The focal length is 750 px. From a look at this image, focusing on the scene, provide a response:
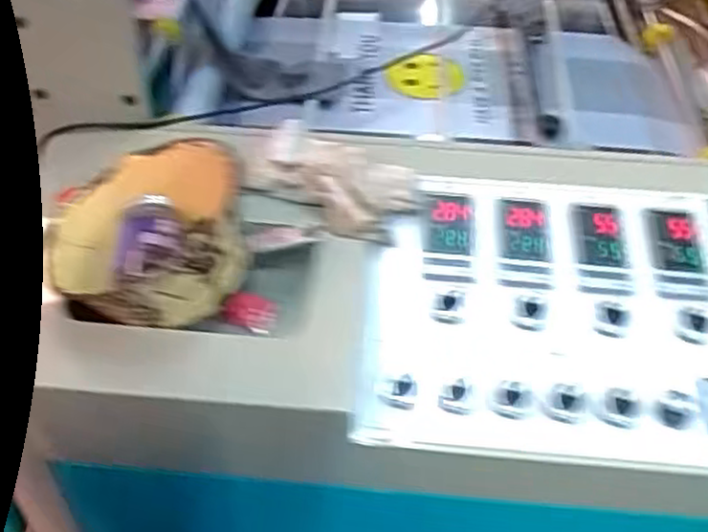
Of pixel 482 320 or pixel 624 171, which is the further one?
pixel 624 171

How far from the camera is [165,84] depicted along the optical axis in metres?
0.895

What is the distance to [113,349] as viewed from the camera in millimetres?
550

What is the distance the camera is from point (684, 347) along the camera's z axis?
599mm

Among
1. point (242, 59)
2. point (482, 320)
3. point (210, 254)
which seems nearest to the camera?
point (210, 254)

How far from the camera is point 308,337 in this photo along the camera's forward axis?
575 millimetres

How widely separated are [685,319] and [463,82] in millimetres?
557

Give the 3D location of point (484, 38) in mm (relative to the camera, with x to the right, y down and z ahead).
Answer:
(199, -347, 1148)

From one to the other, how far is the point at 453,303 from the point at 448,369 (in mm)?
65

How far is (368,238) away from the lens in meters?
0.656

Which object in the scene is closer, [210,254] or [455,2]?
[210,254]

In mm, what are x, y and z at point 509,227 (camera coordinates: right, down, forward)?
(140, -35, 675)

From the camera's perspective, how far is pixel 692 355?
594 millimetres

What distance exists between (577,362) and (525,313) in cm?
5.5

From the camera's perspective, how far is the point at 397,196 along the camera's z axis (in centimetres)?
67.6

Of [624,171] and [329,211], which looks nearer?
[329,211]

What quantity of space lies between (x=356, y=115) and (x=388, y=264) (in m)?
0.385

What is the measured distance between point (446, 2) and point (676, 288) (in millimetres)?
809

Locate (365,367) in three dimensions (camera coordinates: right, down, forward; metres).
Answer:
(0.009, 0.077, 0.570)

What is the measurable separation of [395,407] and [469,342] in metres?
0.079

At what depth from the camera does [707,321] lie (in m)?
0.597

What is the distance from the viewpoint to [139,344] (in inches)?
21.91

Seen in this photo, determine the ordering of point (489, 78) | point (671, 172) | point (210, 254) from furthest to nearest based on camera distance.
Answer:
point (489, 78)
point (671, 172)
point (210, 254)
